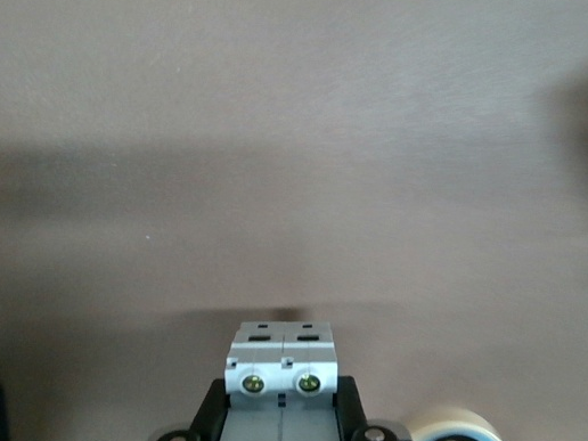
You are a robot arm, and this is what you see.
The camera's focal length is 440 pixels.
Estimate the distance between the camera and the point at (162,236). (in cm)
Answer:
19.2 centimetres.
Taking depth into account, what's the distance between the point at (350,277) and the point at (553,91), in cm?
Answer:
11.8 centimetres.
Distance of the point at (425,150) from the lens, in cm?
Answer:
18.9 centimetres.
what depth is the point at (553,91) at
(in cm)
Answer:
18.5 centimetres.
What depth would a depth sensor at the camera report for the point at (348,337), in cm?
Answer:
20.3 centimetres.
